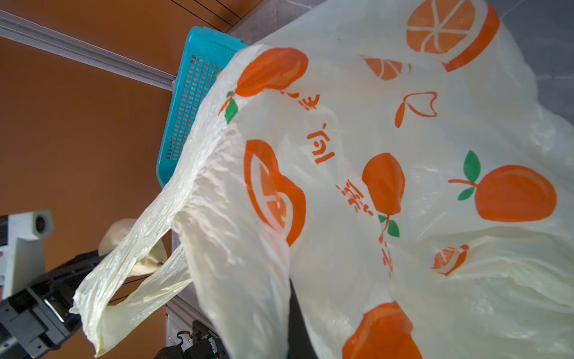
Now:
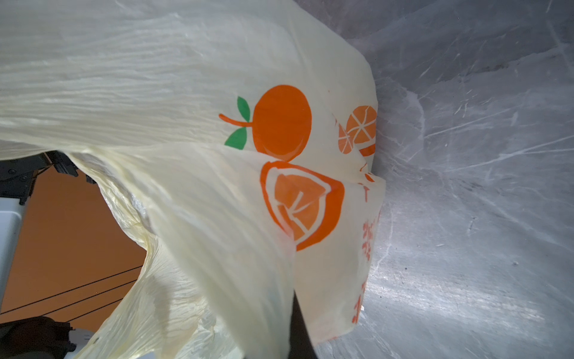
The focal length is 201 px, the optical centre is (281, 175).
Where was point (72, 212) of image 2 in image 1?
[61, 212]
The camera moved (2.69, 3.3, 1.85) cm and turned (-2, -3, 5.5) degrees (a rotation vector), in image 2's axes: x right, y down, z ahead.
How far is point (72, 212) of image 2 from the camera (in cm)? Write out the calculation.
In image 1: (61, 212)
Lens distortion: small
With the camera's turn undone = (61, 212) rotated by (2, 3, -5.5) degrees = (88, 222)
Disparity in x = 88 − 72 = 16 px
Pixels from centre = 88 − 281 = -193 px
Depth = (focal length × move right − pixels from centre × move ahead) / disparity = (201 × 2.69 − (-193) × 1.85) / 16 = (540.69 − (-357.05)) / 16 = 897.74 / 16 = 56.1 cm
